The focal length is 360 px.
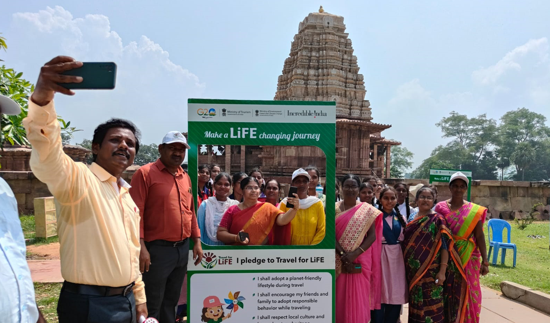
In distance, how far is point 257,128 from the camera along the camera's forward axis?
317 centimetres

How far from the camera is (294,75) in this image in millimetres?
21328

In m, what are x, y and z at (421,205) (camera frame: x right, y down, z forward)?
(1.60, 0.48, 3.90)

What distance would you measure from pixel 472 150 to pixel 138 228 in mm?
61274

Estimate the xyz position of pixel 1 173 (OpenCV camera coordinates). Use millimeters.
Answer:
(-8832, 382, 11555)

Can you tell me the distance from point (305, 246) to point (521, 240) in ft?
32.8

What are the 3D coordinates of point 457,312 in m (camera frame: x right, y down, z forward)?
(1.96, 1.63, 3.85)

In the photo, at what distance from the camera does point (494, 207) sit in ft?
47.1

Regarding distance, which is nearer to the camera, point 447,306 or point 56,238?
point 447,306

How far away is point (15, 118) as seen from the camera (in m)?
3.96

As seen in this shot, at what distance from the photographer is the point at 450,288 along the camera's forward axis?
3.91m

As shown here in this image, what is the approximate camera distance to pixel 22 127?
4078 millimetres

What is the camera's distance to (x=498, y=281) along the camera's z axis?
20.1 feet

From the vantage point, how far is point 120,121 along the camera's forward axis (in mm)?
2203

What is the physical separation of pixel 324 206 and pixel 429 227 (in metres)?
1.25

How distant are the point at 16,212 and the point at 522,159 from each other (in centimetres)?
6046

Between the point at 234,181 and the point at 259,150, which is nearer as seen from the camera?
the point at 234,181

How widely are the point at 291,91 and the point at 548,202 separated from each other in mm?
13711

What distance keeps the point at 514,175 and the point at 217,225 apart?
61624mm

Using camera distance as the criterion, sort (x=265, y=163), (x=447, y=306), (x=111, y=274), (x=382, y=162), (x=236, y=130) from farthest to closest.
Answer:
(x=382, y=162) → (x=265, y=163) → (x=447, y=306) → (x=236, y=130) → (x=111, y=274)

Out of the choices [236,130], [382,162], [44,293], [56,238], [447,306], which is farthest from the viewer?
[382,162]

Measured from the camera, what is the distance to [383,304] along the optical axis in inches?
155

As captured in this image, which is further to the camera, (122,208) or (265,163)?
(265,163)
